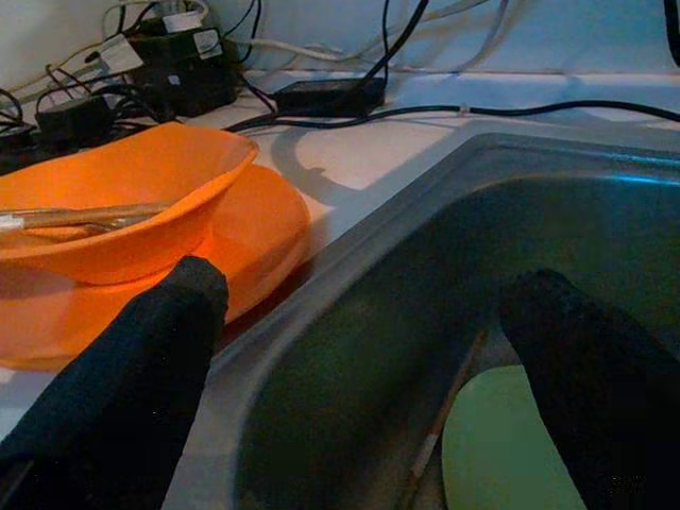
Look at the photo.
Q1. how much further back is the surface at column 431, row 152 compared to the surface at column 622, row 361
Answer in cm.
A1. 31.3 centimeters

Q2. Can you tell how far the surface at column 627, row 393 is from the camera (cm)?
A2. 6.5 centimeters

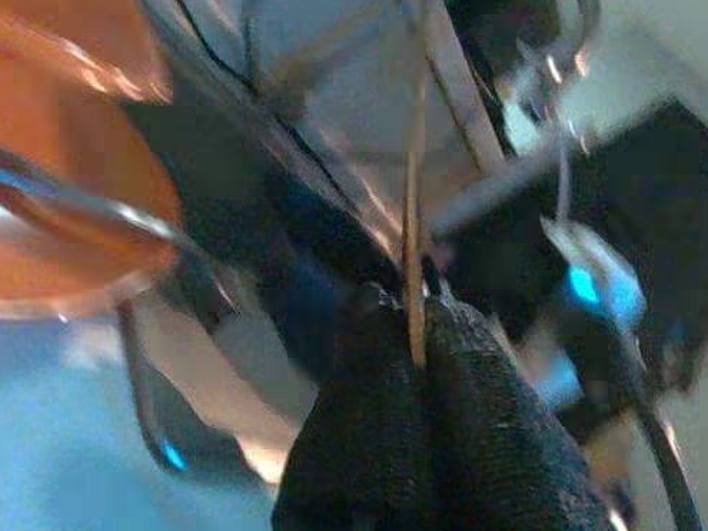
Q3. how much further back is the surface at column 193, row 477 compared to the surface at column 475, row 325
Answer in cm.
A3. 11.5 centimeters

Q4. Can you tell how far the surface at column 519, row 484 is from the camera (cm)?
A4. 5.8 centimeters

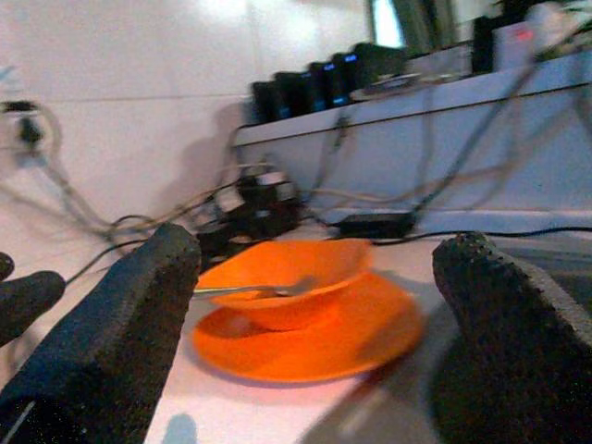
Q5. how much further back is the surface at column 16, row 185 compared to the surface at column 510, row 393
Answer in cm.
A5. 56.6 centimeters

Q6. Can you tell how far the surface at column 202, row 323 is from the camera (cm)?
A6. 39.5 centimeters

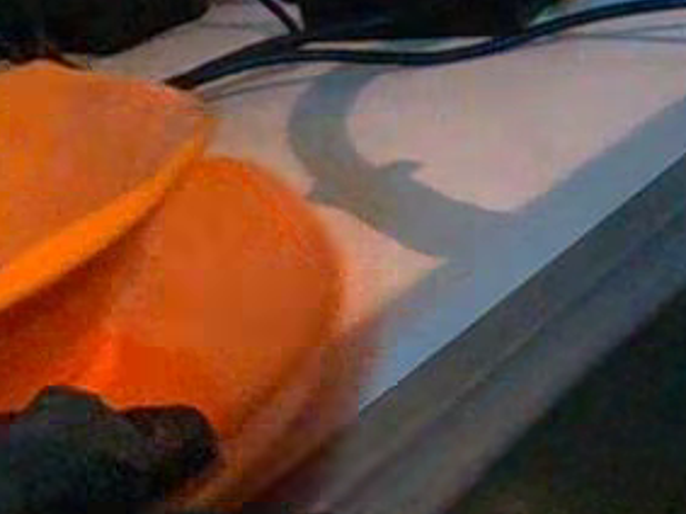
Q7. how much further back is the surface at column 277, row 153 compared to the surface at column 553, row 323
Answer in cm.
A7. 15.5 centimeters

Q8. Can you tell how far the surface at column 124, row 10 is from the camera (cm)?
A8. 61.0 centimeters

